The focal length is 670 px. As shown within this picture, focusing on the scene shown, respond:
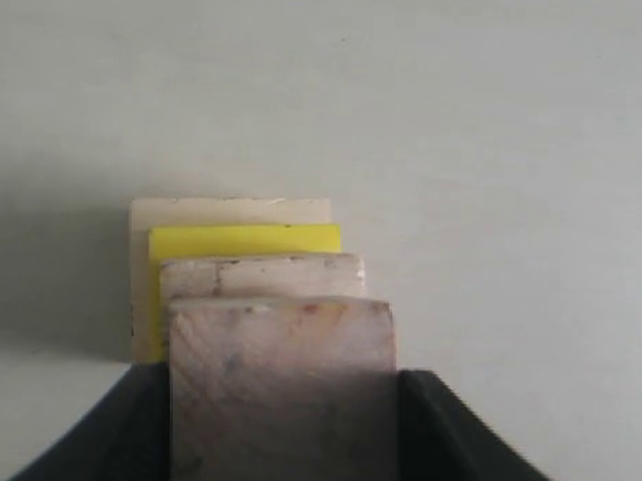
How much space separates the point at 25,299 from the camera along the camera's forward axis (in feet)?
1.05

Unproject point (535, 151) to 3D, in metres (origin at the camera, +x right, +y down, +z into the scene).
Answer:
(0.118, -0.049, 0.382)

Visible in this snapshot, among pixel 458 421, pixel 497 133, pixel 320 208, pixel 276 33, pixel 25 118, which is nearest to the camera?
pixel 458 421

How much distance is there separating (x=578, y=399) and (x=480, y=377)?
2.32 inches

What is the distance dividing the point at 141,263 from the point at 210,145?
105mm

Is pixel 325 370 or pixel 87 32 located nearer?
pixel 325 370

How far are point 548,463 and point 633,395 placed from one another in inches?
2.49

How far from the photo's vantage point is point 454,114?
0.37 meters

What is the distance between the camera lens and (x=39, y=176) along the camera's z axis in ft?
1.06

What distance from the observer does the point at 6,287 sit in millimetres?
320

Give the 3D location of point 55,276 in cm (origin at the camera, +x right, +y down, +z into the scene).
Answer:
(-13.0, 1.7, 32.5)

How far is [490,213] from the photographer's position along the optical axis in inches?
14.82

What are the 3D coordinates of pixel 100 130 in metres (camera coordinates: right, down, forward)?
(-0.109, -0.055, 0.330)

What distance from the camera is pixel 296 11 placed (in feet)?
1.16

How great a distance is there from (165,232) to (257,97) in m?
0.16

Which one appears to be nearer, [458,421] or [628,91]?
[458,421]

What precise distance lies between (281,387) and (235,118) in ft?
0.83

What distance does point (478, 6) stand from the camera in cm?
37.5

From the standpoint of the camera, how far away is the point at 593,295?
39.0cm

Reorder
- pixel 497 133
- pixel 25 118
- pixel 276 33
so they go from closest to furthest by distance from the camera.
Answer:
pixel 25 118 → pixel 276 33 → pixel 497 133

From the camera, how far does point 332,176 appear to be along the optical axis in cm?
35.7

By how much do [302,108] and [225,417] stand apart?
26.4 centimetres

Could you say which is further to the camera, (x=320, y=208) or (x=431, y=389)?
(x=320, y=208)
